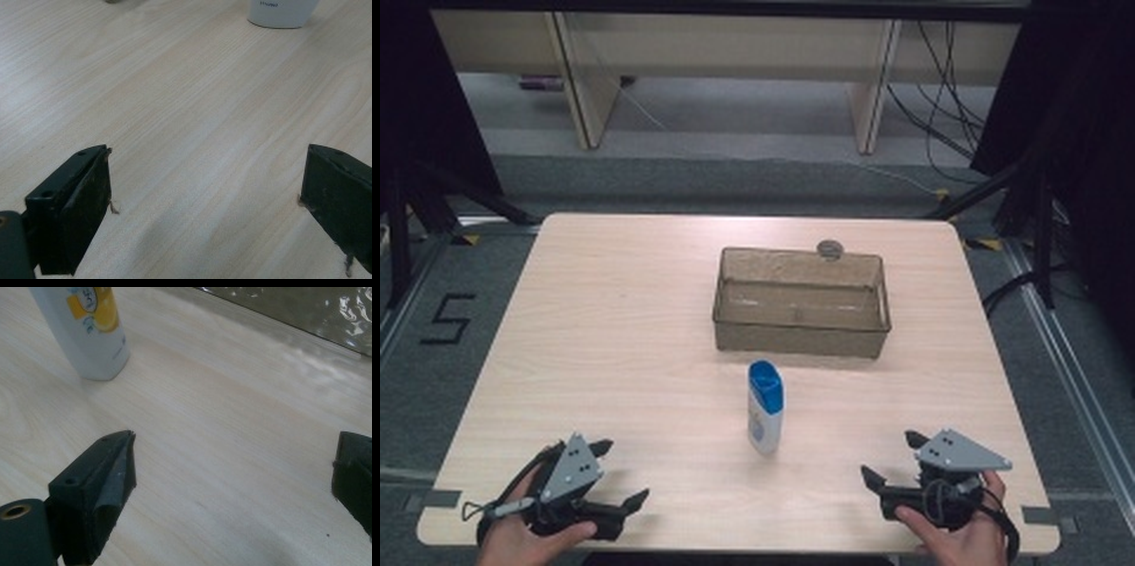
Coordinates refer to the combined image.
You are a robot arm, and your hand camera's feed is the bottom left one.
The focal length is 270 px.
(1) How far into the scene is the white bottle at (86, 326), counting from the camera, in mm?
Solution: The z-distance from the camera to the white bottle at (86, 326) is 175 millimetres.
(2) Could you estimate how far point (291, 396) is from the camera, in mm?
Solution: From the lens, point (291, 396) is about 192 millimetres away.
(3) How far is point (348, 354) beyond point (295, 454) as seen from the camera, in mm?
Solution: How much farther point (348, 354) is than point (295, 454) from the camera: 53 millimetres.
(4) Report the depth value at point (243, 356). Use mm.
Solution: Relative to the camera, point (243, 356) sits at a depth of 223 millimetres.
